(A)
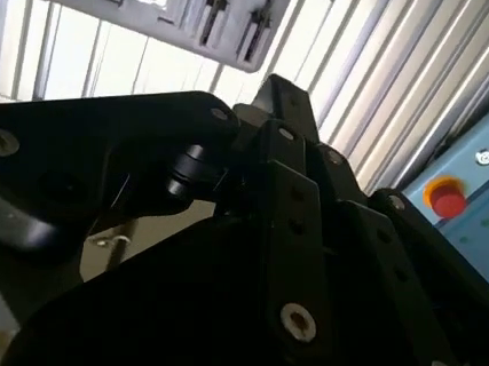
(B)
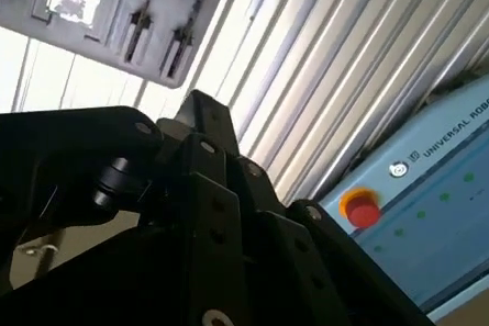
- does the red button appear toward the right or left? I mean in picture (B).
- Right
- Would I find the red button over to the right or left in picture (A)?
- Right
